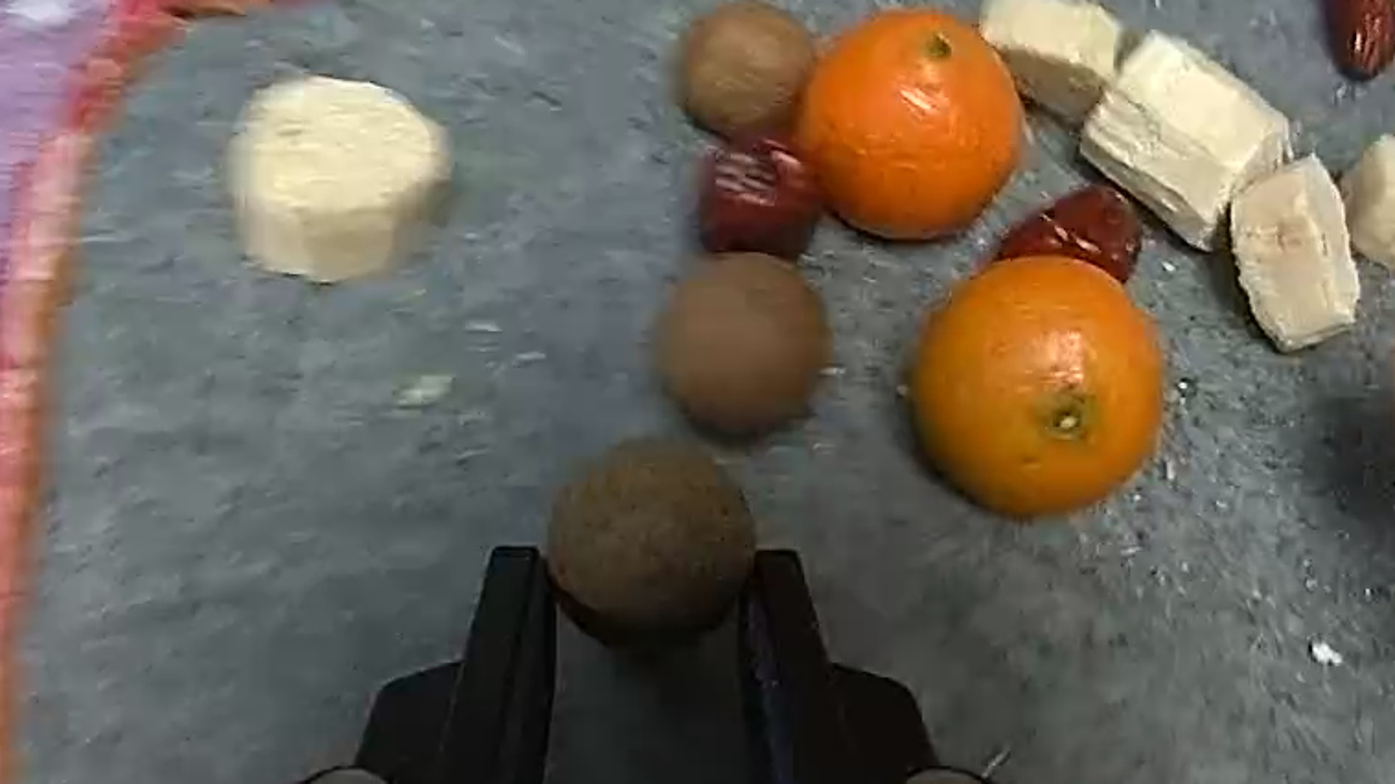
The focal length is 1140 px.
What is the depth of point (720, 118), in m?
0.174
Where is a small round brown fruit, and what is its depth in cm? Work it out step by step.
Position in the image: (744, 334)
Edge pixels: (742, 254), (742, 438)
Span in pixels = 438 - 254 = 184 px
Actual span ≈ 2.3 cm
Depth = focal length * actual span / span in pixels = 1140 * 2.3 / 184 = 14.2 cm
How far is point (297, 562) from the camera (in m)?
0.141
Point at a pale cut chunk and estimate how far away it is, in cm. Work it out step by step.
Position in the image: (335, 168)
Edge pixels: (229, 163), (440, 198)
Span in pixels = sqrt((440 - 229)^2 + (198 - 163)^2) = 214 px
Actual span ≈ 3.2 cm
Depth = focal length * actual span / span in pixels = 1140 * 3.2 / 214 = 17.0 cm
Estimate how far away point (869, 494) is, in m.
0.149
